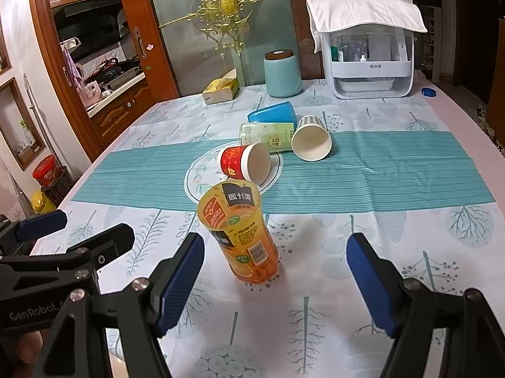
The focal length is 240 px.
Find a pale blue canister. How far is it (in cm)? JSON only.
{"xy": [282, 70], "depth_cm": 64.1}
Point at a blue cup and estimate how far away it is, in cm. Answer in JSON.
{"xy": [282, 112], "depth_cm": 50.1}
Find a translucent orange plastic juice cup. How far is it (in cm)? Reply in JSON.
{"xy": [230, 209], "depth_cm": 25.8}
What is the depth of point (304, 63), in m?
0.819
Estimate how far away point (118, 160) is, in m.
0.595
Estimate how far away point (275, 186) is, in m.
0.409
